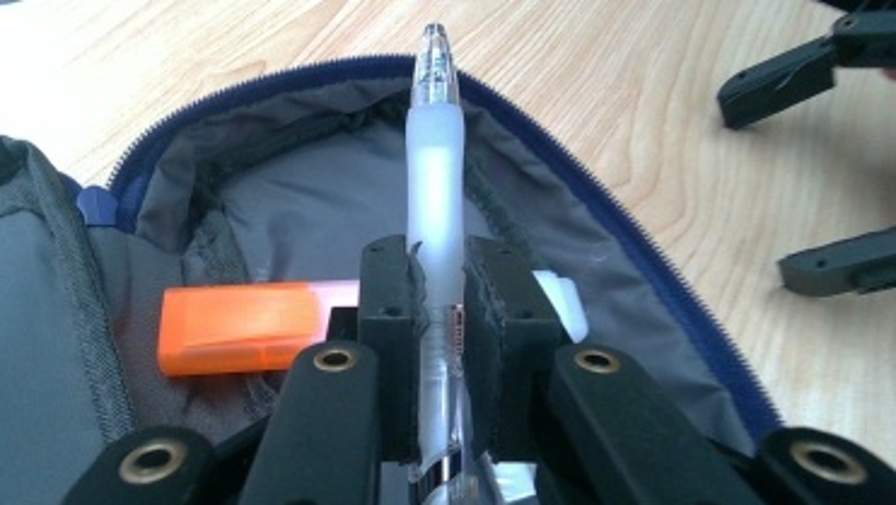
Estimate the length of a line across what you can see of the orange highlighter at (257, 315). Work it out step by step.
Physical span ≈ 2.4 cm
Edge pixels: (256, 283), (260, 370)
Span in pixels = √((260 − 256)² + (370 − 283)²) = 87 px
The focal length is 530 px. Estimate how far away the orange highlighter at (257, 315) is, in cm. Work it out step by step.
Distance from the camera = focal length × physical span / span in pixels = 530 × 2.4 / 87 = 14.6 cm
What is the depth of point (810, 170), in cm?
22.7
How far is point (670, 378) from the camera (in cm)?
15.7
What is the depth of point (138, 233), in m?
0.153
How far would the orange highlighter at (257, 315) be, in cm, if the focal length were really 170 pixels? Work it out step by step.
Distance from the camera = focal length × physical span / span in pixels = 170 × 2.4 / 87 = 4.7 cm
